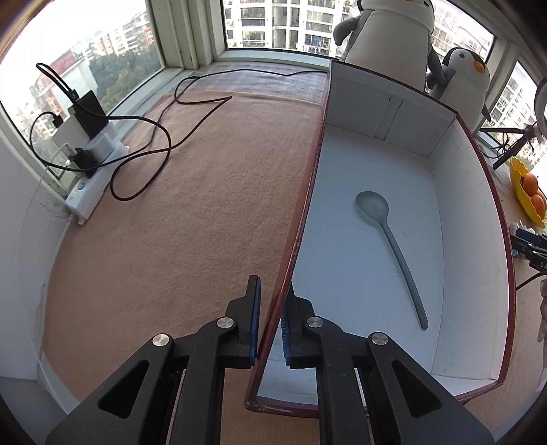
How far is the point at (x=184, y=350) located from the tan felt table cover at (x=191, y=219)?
I get 0.160 m.
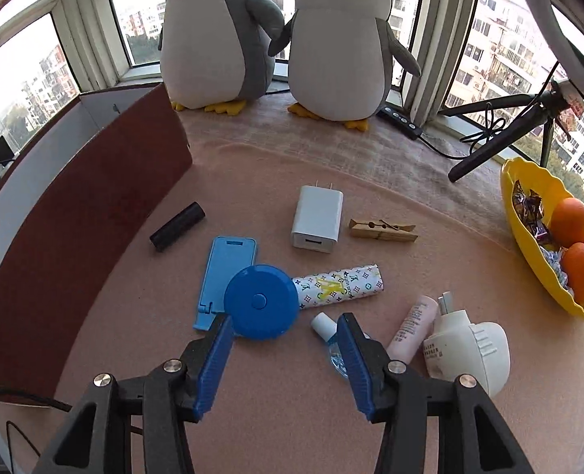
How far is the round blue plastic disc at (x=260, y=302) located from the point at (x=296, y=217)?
I get 0.070 m.
